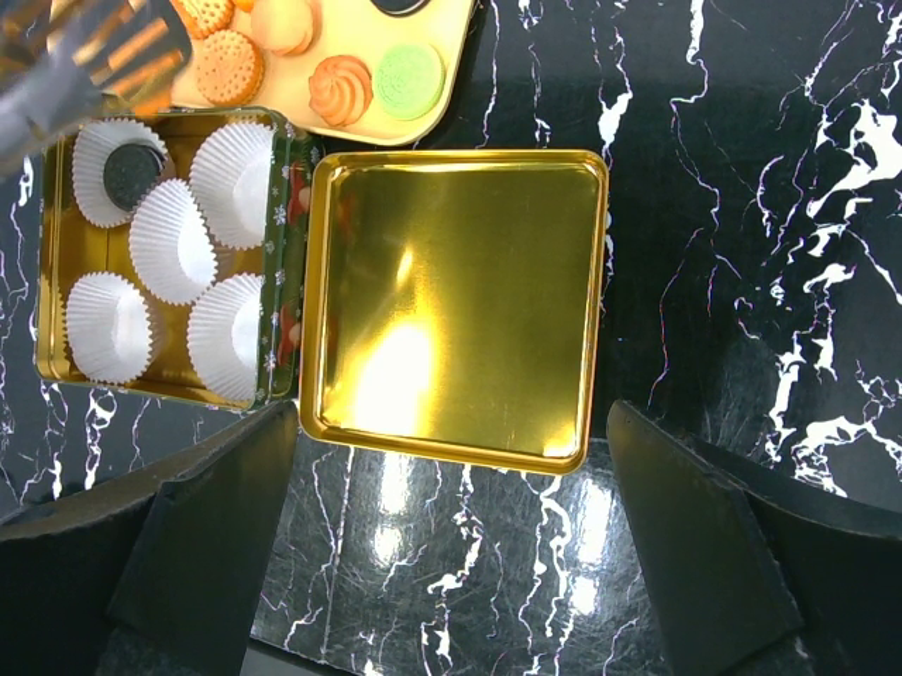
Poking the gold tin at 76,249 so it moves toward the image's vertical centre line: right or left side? left
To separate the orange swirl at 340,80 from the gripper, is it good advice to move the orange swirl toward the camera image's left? yes
